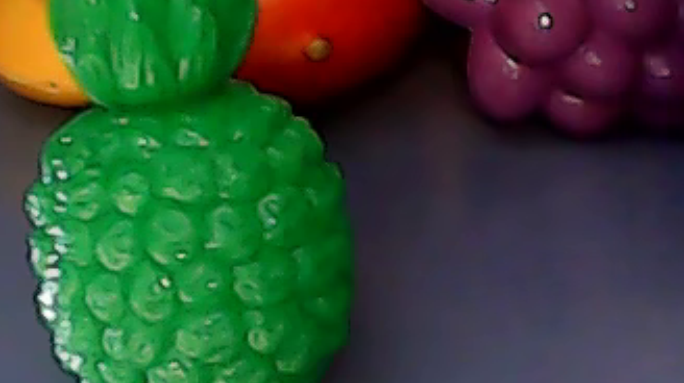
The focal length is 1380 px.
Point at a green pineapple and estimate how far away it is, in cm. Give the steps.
Position in the image: (186, 205)
Endpoints: (39, 166), (307, 124)
Size in pixels = √((307 - 39)² + (166 - 124)²) = 271 px
Real size ≈ 3.5 cm
Depth = focal length · real size / size in pixels = 1380 · 3.5 / 271 = 17.8 cm
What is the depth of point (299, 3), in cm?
25.5
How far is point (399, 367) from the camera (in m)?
0.200
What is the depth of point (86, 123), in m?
0.177
